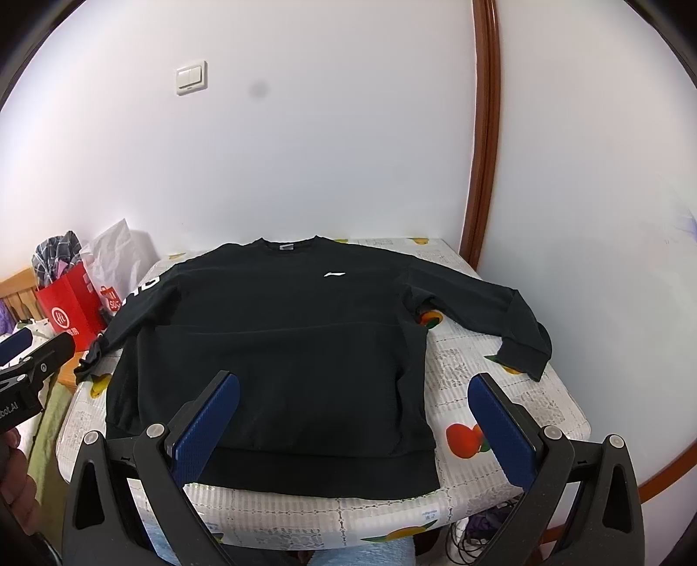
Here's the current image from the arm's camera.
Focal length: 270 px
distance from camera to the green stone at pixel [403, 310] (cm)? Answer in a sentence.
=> There isn't a green stone in this view.
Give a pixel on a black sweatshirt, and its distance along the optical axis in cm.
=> [279, 348], 39.8 cm
